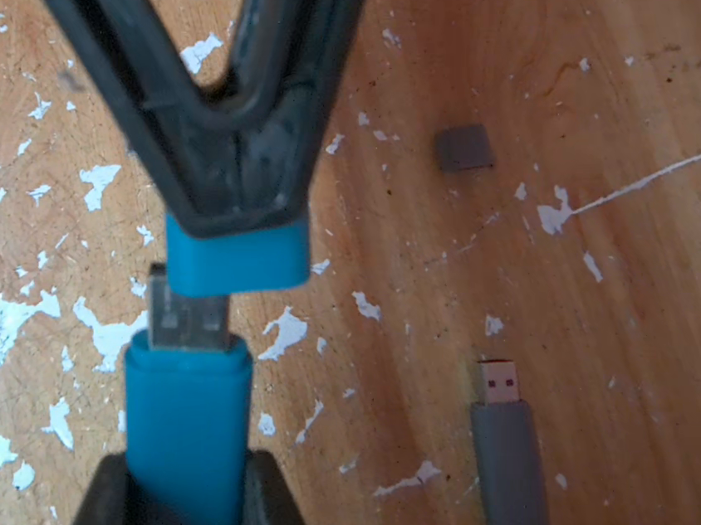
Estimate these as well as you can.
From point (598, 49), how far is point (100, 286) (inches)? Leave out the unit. 8.2
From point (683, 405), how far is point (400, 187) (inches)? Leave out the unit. 4.7
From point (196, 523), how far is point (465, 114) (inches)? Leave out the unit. 6.9
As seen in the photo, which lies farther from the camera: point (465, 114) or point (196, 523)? point (465, 114)
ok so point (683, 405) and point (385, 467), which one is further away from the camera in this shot point (683, 405)
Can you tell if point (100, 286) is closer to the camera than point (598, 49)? Yes.
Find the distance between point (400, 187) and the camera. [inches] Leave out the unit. 8.5
